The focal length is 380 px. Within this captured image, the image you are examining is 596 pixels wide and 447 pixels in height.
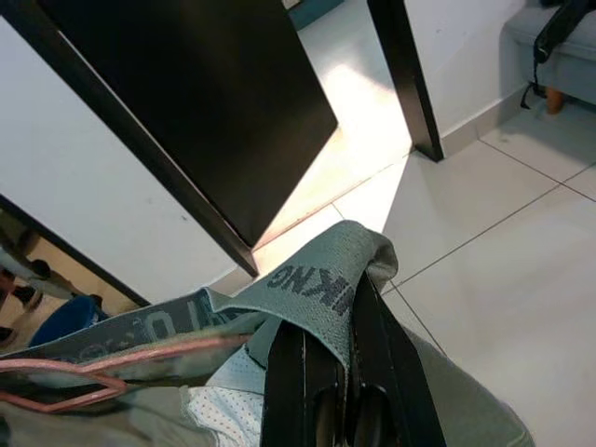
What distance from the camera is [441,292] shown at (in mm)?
944

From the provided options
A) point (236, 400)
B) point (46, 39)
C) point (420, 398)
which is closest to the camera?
point (420, 398)

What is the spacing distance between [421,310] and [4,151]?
3.459 feet

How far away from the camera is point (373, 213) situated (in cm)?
119.9

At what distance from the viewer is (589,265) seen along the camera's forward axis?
828 mm

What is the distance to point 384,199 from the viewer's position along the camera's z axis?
3.990ft

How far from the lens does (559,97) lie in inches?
41.65

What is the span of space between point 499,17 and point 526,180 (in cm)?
44.3

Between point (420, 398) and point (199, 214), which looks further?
point (199, 214)

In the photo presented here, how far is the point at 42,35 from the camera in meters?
0.795

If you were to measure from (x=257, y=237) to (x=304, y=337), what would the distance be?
128.8 cm

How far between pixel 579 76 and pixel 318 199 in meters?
0.802

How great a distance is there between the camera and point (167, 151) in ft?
3.454

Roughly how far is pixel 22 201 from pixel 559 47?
4.390 ft

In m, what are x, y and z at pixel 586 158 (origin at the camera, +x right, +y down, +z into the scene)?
(0.751, -0.157, 0.975)

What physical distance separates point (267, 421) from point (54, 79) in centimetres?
99.6

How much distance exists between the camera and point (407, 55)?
1.012 metres

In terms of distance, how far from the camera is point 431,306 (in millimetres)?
934

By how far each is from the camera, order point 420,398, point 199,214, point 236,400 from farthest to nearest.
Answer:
1. point 199,214
2. point 236,400
3. point 420,398

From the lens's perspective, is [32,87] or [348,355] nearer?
[348,355]

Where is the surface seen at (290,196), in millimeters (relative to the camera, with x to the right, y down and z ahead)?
(-32, -87, 1439)

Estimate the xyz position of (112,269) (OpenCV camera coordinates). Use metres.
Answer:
(-0.554, 0.151, 1.112)

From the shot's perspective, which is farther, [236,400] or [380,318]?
[236,400]
